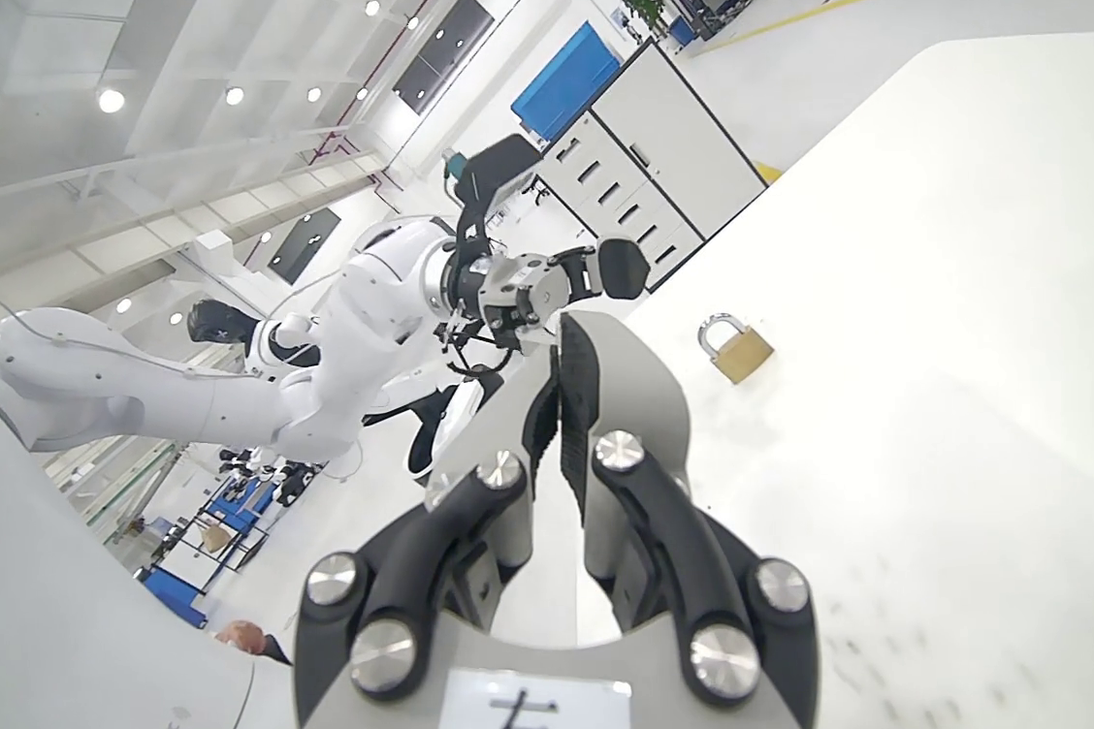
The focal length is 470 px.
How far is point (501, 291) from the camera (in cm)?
36.9
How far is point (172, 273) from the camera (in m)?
4.182
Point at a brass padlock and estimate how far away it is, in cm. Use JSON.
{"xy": [738, 360], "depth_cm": 39.2}
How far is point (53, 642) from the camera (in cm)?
27.8
